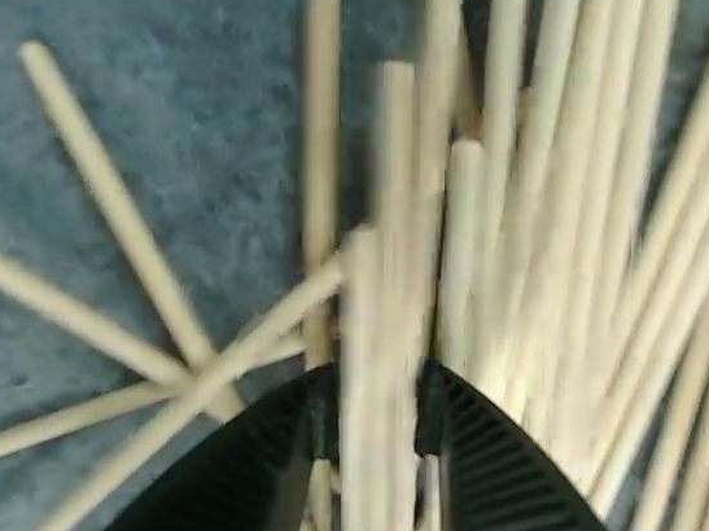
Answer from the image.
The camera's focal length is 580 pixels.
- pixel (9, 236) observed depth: 129 millimetres.
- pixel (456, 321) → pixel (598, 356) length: 34 millimetres.
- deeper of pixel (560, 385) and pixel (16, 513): Pixel (16, 513).
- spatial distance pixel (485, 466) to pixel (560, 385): 42 millimetres.
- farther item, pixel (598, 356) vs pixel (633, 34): Pixel (598, 356).
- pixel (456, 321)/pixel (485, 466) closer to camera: Pixel (485, 466).
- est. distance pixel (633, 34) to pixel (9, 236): 132 millimetres.
